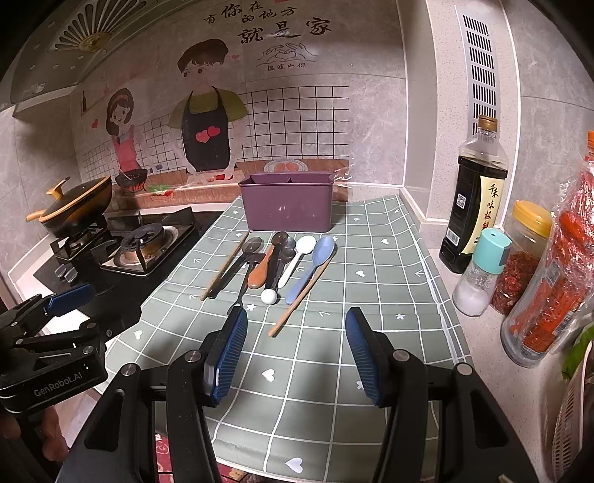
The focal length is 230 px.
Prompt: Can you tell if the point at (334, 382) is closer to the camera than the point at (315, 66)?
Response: yes

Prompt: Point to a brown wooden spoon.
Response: (262, 269)

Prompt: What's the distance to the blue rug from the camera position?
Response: I don't see any blue rug in this image.

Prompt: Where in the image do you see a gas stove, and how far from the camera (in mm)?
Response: (145, 245), 414 millimetres

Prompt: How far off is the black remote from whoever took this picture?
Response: I can't spot any black remote.

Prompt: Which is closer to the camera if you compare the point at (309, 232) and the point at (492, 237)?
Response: the point at (492, 237)

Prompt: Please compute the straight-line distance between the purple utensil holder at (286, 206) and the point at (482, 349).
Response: 418 millimetres

